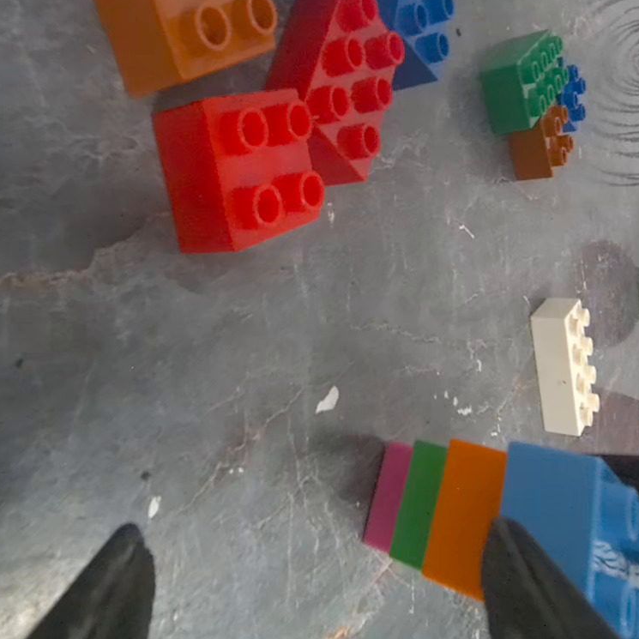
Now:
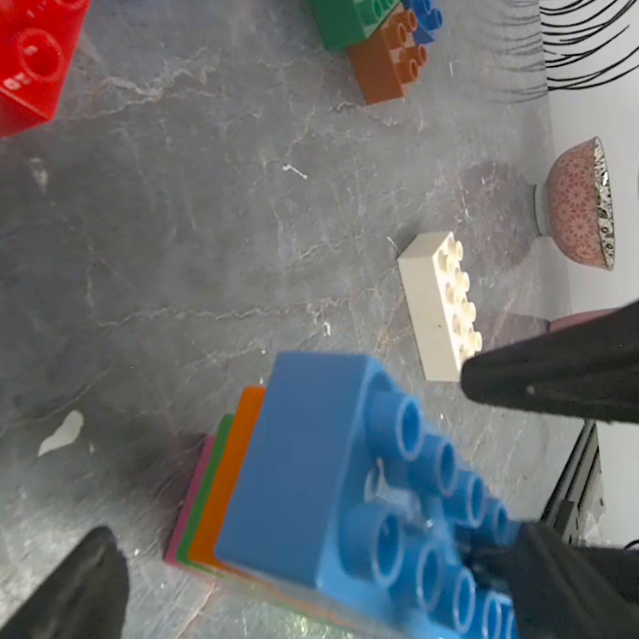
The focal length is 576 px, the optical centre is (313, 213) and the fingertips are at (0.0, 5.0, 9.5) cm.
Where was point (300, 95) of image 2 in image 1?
[474, 169]
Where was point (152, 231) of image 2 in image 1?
[382, 264]
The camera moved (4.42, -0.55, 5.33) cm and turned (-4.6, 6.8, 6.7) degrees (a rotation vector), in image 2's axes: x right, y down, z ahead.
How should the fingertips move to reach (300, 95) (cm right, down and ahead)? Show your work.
In image 1: (474, 169)
Lens distortion: small
Without the rotation = (474, 169) rotated by (4.6, -6.8, -6.7) degrees = (395, 109)
Parallax in x = 395 - 300 = 95 px
Pixels from centre = 395 - 313 = 82 px
Depth = (focal length * move right - pixels from centre * move ahead) / parallax = (576 * 4.42 - 82 * 5.33) / 95 = (2545.92 - 437.06) / 95 = 2108.86 / 95 = 22.2 cm
Right of the camera: about -0.5 cm
Down from the camera: about -4.3 cm
From the fingertips = (right, down, depth) - fingertips = (-0.5, -4.3, 22.2) - (0.0, 5.0, 9.5) = (-0.5, -9.3, 12.7) cm
Between the fingers? no
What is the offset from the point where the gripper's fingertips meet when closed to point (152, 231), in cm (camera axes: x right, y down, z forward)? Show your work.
In image 1: (382, 264)
Lens distortion: small
Without the rotation = (382, 264) rotated by (4.6, -6.8, -6.7) degrees = (316, 213)
Parallax in x = 316 - 152 = 164 px
Pixels from centre = 316 - 313 = 3 px
Depth = (focal length * move right - pixels from centre * move ahead) / parallax = (576 * 4.42 - 3 * 5.33) / 164 = (2545.92 - 15.99) / 164 = 2529.93 / 164 = 15.4 cm
Right of the camera = (x - centre x) * depth / focal length = (152 - 313) * 15.4 / 576 = -4.3 cm
Down from the camera = (y - centre y) * depth / focal length = (231 - 213) * 15.4 / 576 = 0.5 cm
From the fingertips = (right, down, depth) - fingertips = (-4.3, 0.5, 15.4) - (0.0, 5.0, 9.5) = (-4.3, -4.5, 5.9) cm
Between the fingers? no
